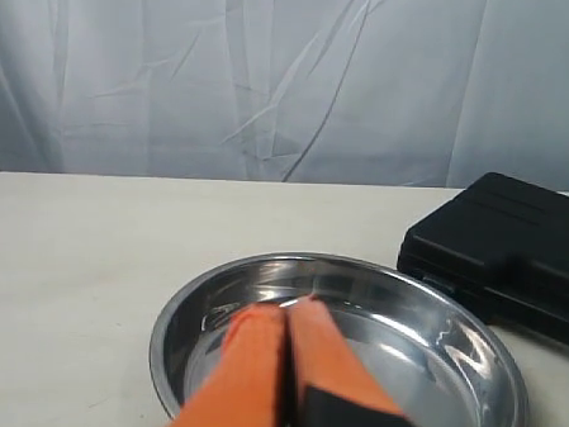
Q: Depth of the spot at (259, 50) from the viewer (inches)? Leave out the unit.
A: 30.2
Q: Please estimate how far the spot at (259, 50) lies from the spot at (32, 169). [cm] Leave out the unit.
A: 32.6
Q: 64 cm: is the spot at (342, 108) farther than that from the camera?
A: yes
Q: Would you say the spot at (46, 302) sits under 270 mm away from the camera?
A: no
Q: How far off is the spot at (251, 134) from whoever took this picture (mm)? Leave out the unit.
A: 825
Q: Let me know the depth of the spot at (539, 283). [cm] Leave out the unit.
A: 53.1
